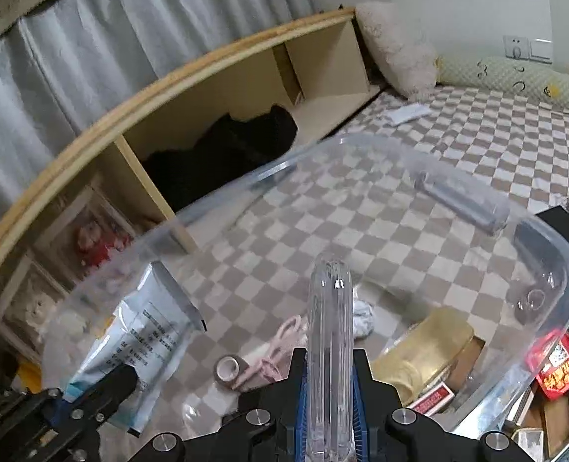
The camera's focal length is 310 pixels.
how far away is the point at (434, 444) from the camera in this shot 0.051 m
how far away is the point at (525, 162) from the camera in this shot 0.479 m
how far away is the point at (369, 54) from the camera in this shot 0.820 m
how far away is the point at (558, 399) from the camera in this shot 0.183 m
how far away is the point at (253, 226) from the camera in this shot 0.567 m
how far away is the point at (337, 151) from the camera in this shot 0.299 m
